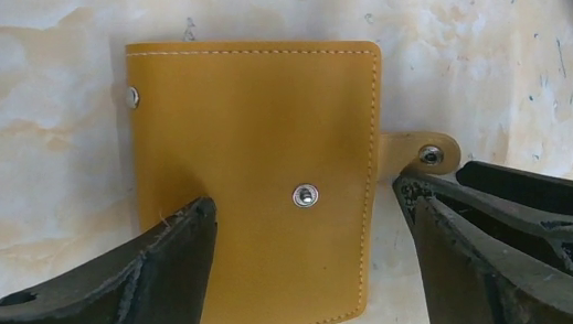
Tell me how far into the scene the point at (92, 299) sits, measured from the camera. Use mm. Use a full sentence.
Looking through the camera, the point at (92, 299) is about 76mm away.

depth of the point at (363, 194)
Use mm. Use a full sentence.
The distance between the camera and the point at (363, 194) comes out to 165mm.

Camera-to-point at (446, 273) range? Use mm. Use a full sentence.
The point at (446, 273) has a depth from the camera of 113mm.

hey which is further back, the point at (412, 20) or the point at (103, 3)
Use a full sentence.
Of the point at (412, 20) and the point at (103, 3), the more remote from the camera is the point at (412, 20).

